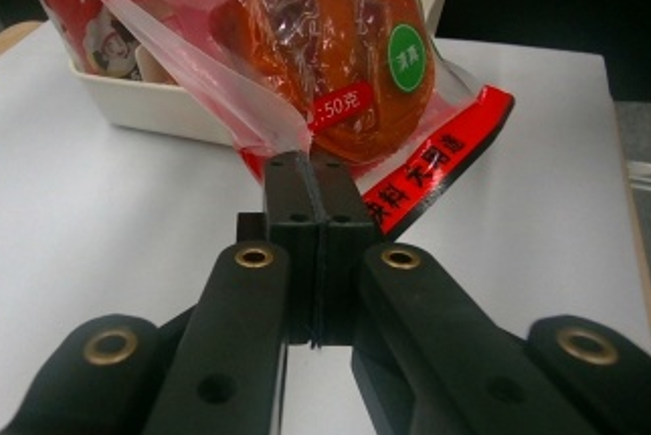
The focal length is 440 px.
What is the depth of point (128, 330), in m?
0.061
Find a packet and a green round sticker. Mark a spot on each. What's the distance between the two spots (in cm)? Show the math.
Packet: pixel (292, 41), depth ≈ 13.1 cm
Green round sticker: pixel (407, 57), depth ≈ 13.6 cm
Offset across the image ≈ 3.6 cm
Depth offset = 13.6 - 13.1 = 0.5 cm
Straight-line distance = √(offset across the image² + depth offset²) = √(3.6² + 0.5²) = 3.6 cm
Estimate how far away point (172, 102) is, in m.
0.270
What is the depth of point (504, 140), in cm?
28.0
